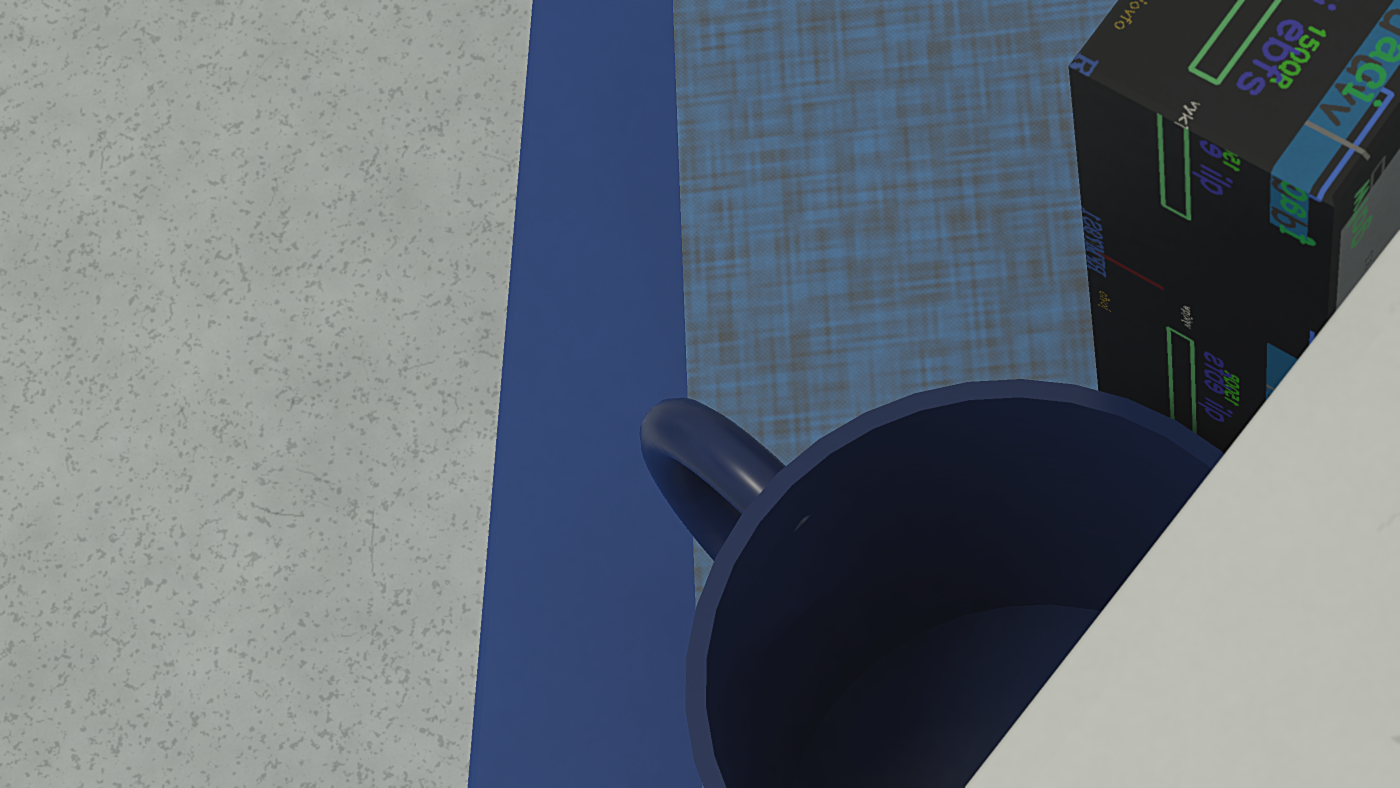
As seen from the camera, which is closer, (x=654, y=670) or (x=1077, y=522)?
(x=1077, y=522)

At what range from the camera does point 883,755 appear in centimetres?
52.4

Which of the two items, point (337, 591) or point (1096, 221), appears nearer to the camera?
point (1096, 221)

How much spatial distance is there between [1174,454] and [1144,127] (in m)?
0.081

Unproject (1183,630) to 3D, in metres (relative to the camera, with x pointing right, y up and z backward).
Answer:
(0.039, -0.019, -0.246)

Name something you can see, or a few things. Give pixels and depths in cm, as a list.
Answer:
- mug (906, 572): 50.8 cm

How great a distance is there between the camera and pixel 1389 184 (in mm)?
389

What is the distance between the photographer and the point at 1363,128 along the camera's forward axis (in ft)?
1.228

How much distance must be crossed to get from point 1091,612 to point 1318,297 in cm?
14.4

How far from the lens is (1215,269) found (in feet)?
1.336

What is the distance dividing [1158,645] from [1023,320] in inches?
12.44

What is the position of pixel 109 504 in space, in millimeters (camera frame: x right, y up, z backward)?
(-268, -50, -1401)

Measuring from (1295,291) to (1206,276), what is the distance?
0.017m

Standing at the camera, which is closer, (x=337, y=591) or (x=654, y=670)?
(x=654, y=670)

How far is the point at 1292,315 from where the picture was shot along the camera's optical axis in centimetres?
40.4

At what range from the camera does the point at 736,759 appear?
0.471 m

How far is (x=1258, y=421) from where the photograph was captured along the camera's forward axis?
253mm

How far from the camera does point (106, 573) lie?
4.548 ft
